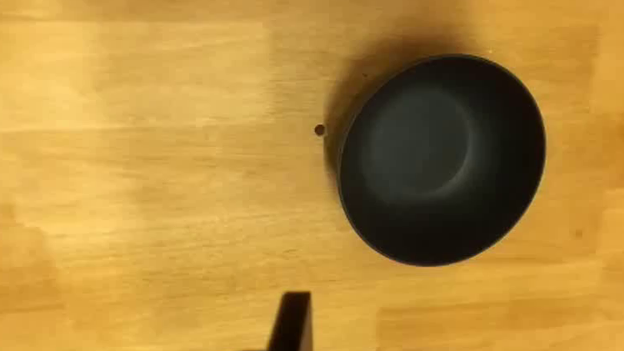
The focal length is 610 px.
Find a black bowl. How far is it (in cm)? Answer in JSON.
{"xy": [429, 164], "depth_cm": 54.4}
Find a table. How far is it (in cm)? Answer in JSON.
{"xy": [80, 297], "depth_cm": 53.0}
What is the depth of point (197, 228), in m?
0.528
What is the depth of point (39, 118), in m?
0.465
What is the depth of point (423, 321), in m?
0.621
